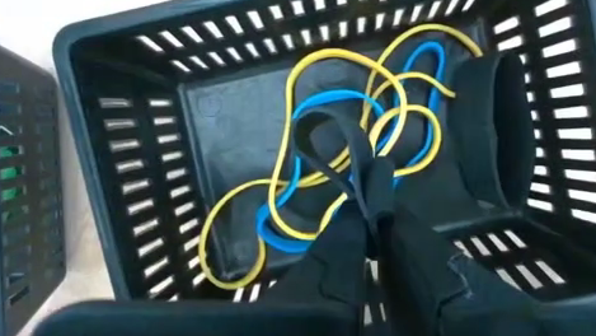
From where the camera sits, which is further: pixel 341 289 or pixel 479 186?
pixel 479 186

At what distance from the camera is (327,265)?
0.229 feet

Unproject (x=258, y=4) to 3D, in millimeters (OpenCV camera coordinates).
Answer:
(-11, -47, 118)

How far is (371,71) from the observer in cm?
15.9

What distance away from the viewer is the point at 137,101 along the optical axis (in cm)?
14.5

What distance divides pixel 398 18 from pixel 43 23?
0.145m

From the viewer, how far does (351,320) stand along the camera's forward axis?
0.035 meters

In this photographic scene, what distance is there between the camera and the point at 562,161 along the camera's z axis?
132 mm

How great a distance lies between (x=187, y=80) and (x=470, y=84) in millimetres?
110

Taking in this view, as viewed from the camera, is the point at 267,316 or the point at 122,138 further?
the point at 122,138

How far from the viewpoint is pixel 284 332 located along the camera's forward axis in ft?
0.118

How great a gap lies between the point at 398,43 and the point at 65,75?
0.113 meters

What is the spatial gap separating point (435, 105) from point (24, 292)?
0.162 meters

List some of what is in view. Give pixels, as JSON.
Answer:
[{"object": "black mesh tray", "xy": [555, 80]}]

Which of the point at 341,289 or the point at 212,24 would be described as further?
the point at 212,24

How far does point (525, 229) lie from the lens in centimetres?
15.5

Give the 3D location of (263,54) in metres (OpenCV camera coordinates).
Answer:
(-0.013, -0.043, 0.155)

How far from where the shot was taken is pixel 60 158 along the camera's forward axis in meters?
0.178
